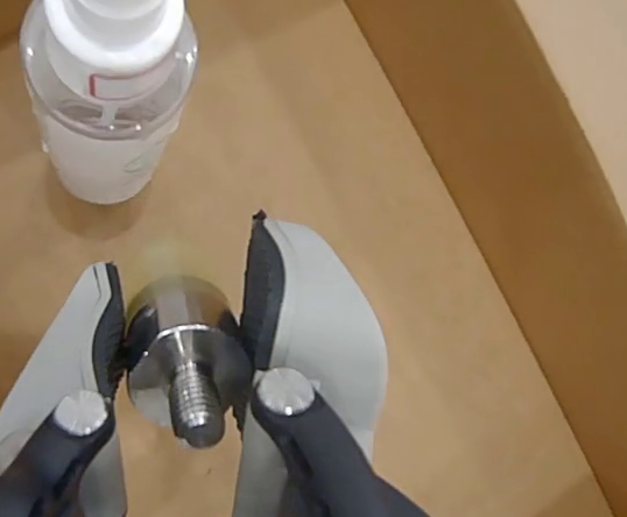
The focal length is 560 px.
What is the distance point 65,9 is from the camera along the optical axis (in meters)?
0.09

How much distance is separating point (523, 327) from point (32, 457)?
0.729ft

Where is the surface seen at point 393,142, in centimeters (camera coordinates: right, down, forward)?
(3.2, -4.9, 24.3)

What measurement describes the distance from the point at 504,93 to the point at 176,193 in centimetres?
12.2

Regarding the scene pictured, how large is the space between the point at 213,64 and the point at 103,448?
0.571 ft

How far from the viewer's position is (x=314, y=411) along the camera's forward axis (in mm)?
89

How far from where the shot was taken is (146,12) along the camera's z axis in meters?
0.09

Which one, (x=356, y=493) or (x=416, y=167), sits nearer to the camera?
(x=356, y=493)

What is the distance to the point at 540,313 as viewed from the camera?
244mm

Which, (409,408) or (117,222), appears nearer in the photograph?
(117,222)

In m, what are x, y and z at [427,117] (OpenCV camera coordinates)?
(0.045, -0.058, 0.239)

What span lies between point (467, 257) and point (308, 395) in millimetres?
174

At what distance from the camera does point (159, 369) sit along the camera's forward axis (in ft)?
0.34

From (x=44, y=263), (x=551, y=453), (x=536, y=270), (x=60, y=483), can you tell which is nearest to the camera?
(x=60, y=483)

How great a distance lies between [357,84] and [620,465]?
193 millimetres

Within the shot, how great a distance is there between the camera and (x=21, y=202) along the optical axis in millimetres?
190

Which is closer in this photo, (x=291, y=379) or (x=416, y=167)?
(x=291, y=379)

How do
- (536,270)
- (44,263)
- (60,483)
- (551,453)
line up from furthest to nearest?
1. (551,453)
2. (536,270)
3. (44,263)
4. (60,483)

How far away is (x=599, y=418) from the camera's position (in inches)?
9.70

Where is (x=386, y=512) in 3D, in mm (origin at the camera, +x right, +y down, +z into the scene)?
(10, 34, 77)

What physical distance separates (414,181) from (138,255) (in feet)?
0.39

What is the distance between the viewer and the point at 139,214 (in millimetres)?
205

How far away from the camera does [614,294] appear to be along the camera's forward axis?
0.695 feet
